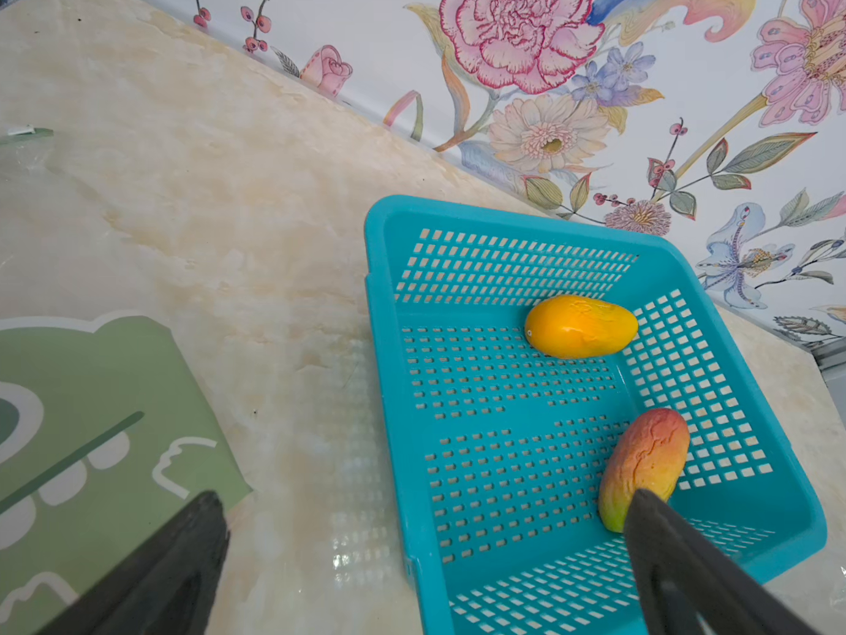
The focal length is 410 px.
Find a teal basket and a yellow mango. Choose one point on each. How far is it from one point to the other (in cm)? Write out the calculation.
Teal basket: at (508, 423), depth ≈ 35.5 cm
Yellow mango: at (573, 326), depth ≈ 37.3 cm
Difference across the image ≈ 9.9 cm
Depth difference = 37.3 - 35.5 = 1.8 cm
Distance = sqrt(difference across the image^2 + depth difference^2) = sqrt(9.9^2 + 1.8^2) = 10.1 cm
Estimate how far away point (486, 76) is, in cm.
45.1
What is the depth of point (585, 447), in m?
0.38
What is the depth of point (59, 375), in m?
0.18
